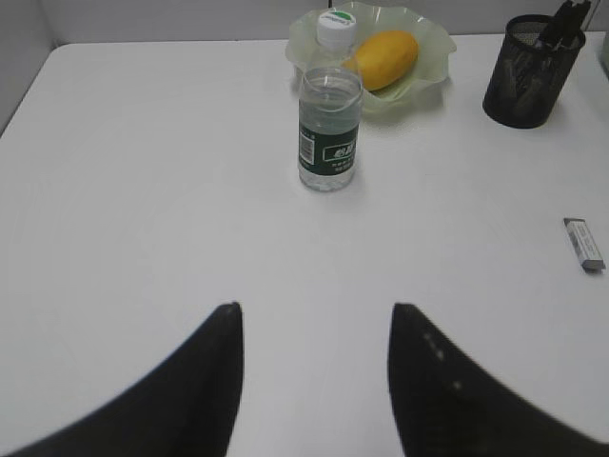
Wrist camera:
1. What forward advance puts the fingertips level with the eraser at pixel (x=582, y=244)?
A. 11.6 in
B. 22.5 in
A
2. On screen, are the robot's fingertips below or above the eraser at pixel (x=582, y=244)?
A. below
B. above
A
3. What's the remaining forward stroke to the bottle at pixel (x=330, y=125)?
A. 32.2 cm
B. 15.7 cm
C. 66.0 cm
A
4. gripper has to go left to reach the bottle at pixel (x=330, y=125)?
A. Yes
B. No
B
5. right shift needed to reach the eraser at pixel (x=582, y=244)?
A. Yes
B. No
A
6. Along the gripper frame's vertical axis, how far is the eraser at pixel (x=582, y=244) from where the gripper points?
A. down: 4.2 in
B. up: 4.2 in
A
